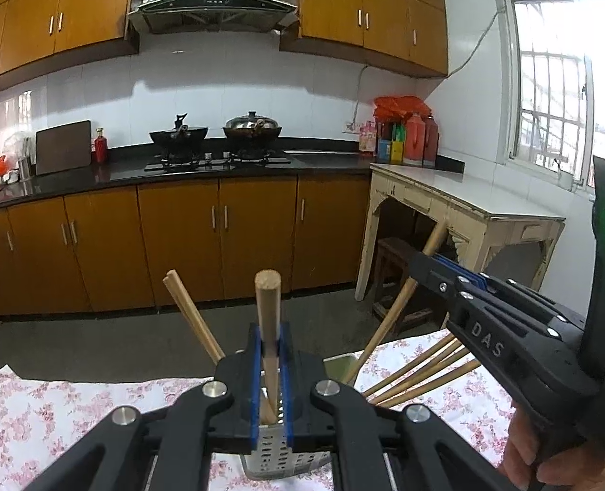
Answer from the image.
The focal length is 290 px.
Could you estimate how far the point at column 209, row 209 is from the camera? Roughly is fine.

1.3 meters

The point at column 500, row 168 is how far from the camera? Roughly is fine.

1.5 meters

Range to the point at column 464, row 171? Roughly is fine.

1.7 meters

How far is the point at column 506, row 199 from where the picture was taken? Roughly is fine.

1.1 meters

Quick one: depth of the point at column 442, row 128? Roughly is fine.

1.8 meters

Find the real distance, not the image one, between the point at column 209, row 209 and the point at column 464, row 171. Roughly is fine.

1.6 meters

From the camera, how far is the point at column 58, row 281? Roughly is fine.

1.1 meters

How far from the camera would you say the point at column 498, row 125 is? Roughly is fine.

1.4 meters

